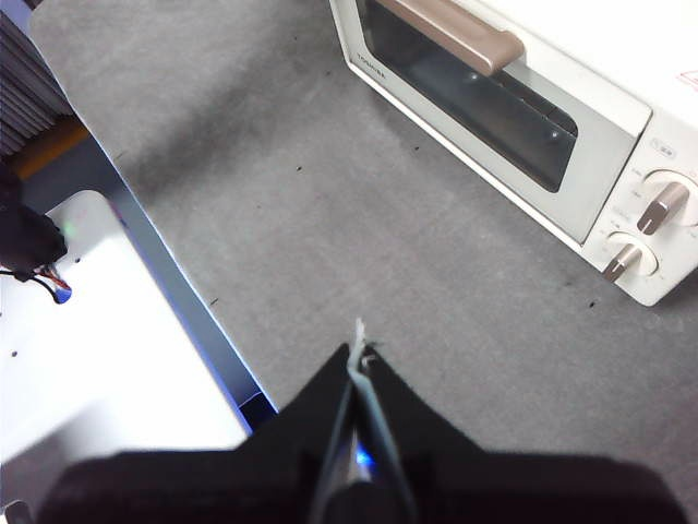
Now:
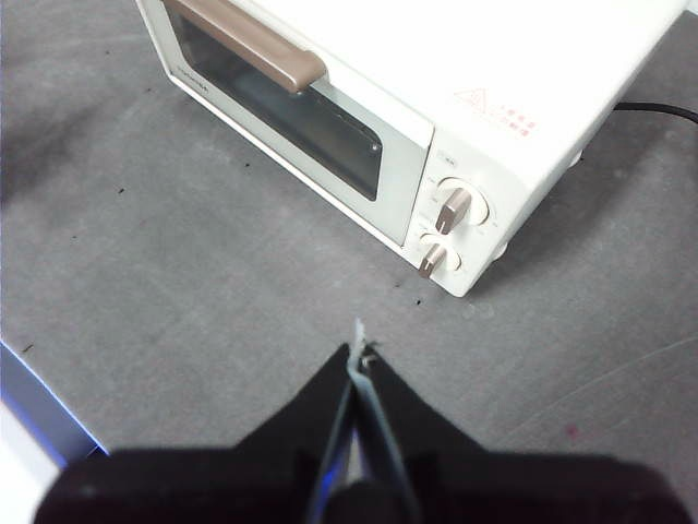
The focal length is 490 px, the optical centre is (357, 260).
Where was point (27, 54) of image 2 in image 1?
[227, 38]
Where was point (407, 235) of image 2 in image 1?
[591, 231]
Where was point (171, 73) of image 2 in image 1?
[350, 61]
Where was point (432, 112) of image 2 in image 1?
[652, 95]
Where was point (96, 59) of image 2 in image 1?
[285, 44]
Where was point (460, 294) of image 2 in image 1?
[650, 302]
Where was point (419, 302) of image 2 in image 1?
[592, 305]
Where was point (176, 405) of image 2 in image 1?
hidden
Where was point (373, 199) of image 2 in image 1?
[554, 190]
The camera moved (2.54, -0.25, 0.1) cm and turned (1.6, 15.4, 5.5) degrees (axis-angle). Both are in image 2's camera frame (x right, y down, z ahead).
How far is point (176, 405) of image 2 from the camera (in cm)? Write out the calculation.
Same point in image 1: hidden, so can't triangulate
Depth by eye ≈ 39.1 cm
